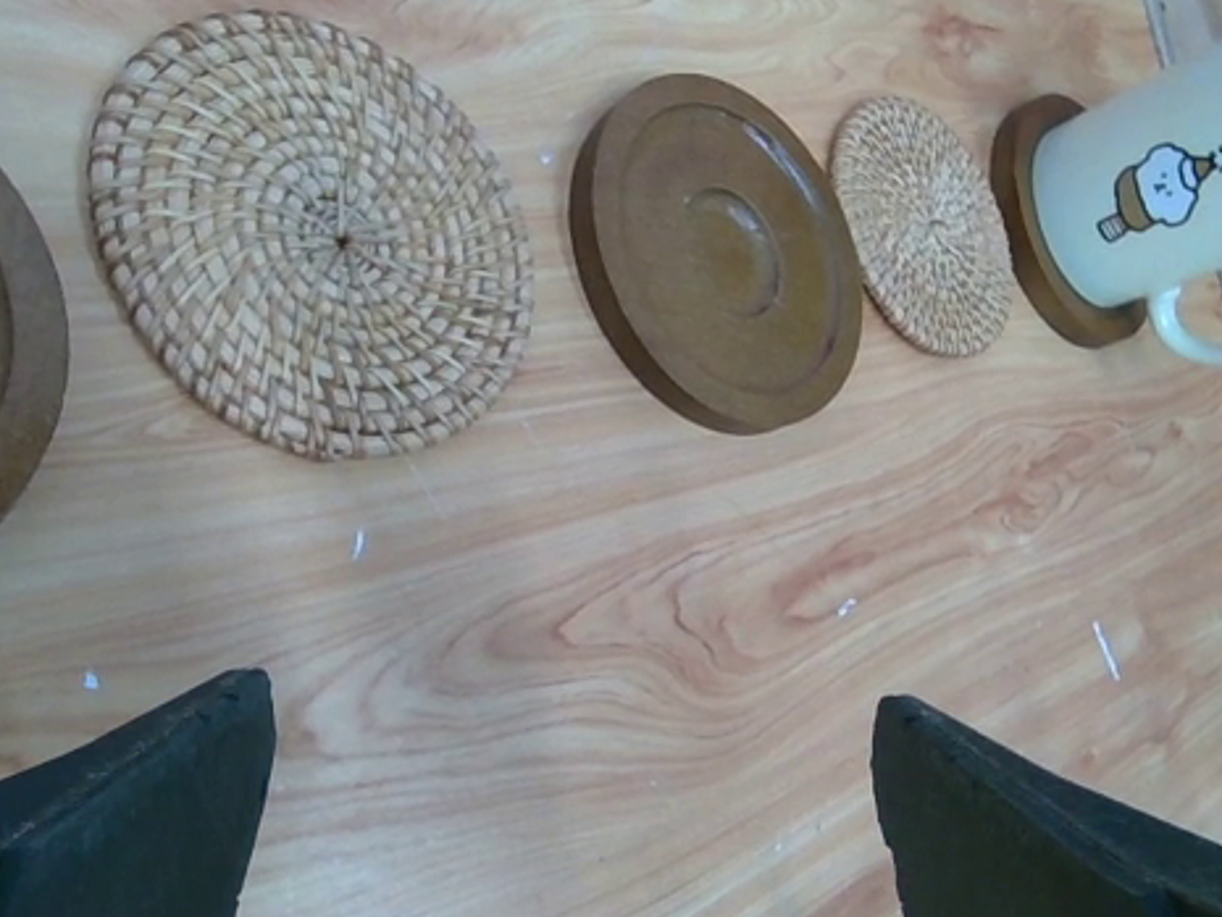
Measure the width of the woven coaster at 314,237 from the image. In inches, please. Roughly 4.2 in.
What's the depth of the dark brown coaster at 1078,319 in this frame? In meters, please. Roughly 0.427 m.
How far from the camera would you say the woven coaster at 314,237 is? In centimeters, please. Roughly 23.4 cm.
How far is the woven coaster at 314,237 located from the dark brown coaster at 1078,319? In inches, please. Roughly 13.1 in.
